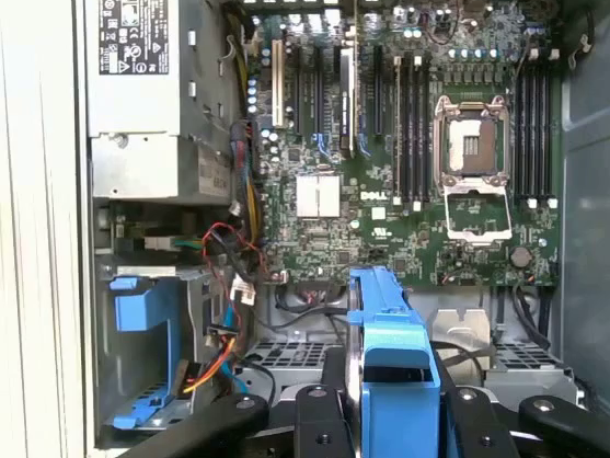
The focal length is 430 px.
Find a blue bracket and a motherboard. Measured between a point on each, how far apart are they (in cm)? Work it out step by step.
Blue bracket: pixel (400, 410), depth: about 11.0 cm
Motherboard: pixel (407, 122), depth: about 44.0 cm
Offset in the image plane: about 17.2 cm
Depth offset = 44.0 - 11.0 = 33.0 cm
Distance = sqrt(offset in the image plane^2 + depth offset^2) = sqrt(17.2^2 + 33.0^2) = 37.2 cm
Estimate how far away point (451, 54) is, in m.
0.429
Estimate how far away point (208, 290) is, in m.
0.357
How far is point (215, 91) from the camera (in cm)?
37.4
